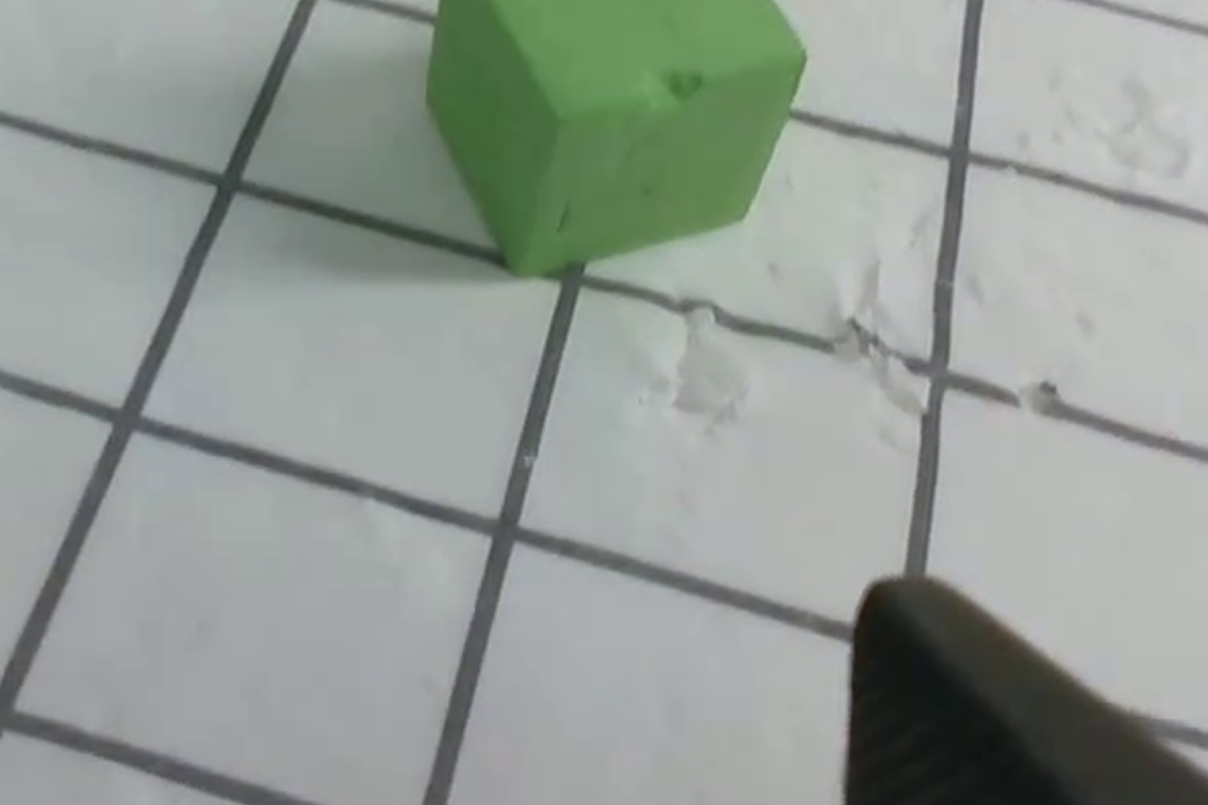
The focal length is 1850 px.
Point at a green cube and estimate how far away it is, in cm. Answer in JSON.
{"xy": [617, 50], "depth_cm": 22.5}
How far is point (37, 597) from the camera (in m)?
0.212
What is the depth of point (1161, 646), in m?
0.219
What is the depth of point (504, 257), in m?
0.246
